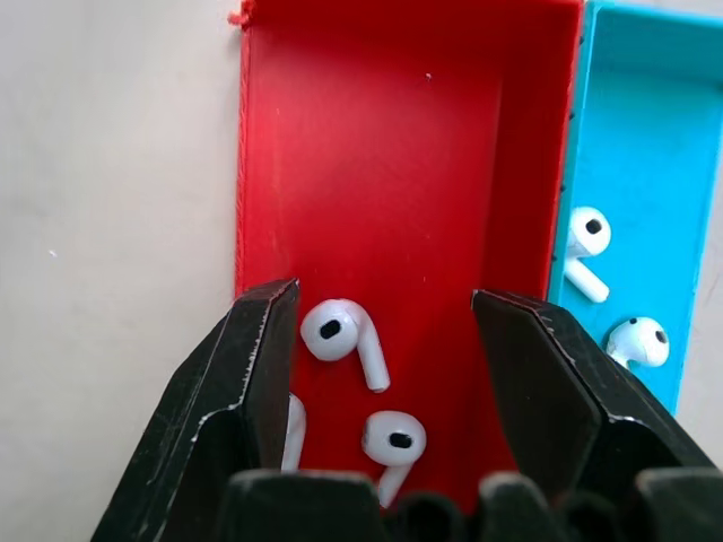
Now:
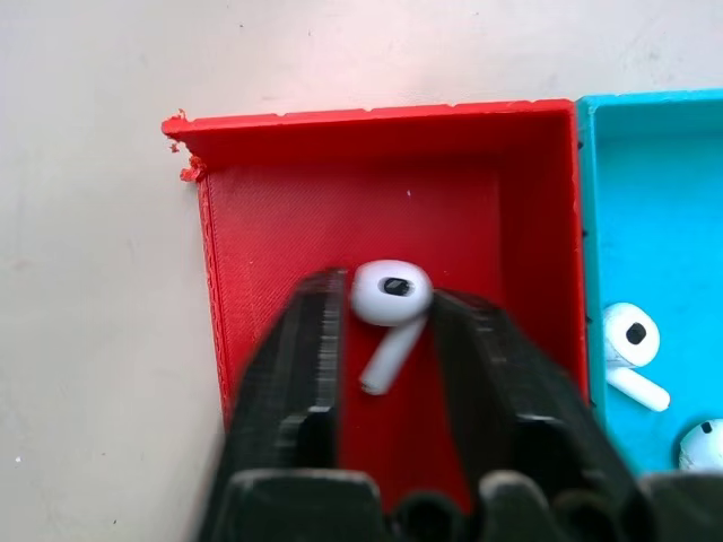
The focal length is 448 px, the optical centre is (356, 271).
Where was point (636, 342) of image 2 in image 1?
[593, 232]
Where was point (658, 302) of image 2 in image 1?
[615, 213]
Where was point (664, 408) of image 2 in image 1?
[603, 300]
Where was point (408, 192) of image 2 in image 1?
[428, 75]
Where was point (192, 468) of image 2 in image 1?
[201, 286]
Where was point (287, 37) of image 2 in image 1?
out of view
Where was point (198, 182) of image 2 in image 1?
[243, 29]
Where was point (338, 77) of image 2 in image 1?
out of view
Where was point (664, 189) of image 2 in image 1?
[638, 117]
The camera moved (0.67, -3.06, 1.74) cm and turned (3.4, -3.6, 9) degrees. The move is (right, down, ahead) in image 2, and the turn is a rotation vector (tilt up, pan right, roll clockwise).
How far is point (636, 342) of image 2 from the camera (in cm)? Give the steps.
Same point in image 1: (593, 232)
Lens distortion: small
Corrected for the turn = (593, 232) rotated by (-3.4, 3.6, -9) degrees = (621, 218)
Shift in y = 218 - 342 = -124 px
Pixels from centre = 218 - 271 = -53 px
Depth = (focal length * move down - pixels from centre * move ahead) / shift = (448 * (-3.06) - (-53) * 1.74) / (-124) = (-1370.88 - (-92.22)) / (-124) = -1278.66 / (-124) = 10.3 cm
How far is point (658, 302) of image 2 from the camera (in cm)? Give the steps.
Same point in image 1: (615, 213)
Lens distortion: small
Corrected for the turn = (615, 213) rotated by (-3.4, 3.6, -9) degrees = (641, 195)
Shift in y = 195 - 302 = -107 px
Pixels from centre = 195 - 271 = -76 px
Depth = (focal length * move down - pixels from centre * move ahead) / shift = (448 * (-3.06) - (-76) * 1.74) / (-107) = (-1370.88 - (-132.24)) / (-107) = -1238.64 / (-107) = 11.6 cm
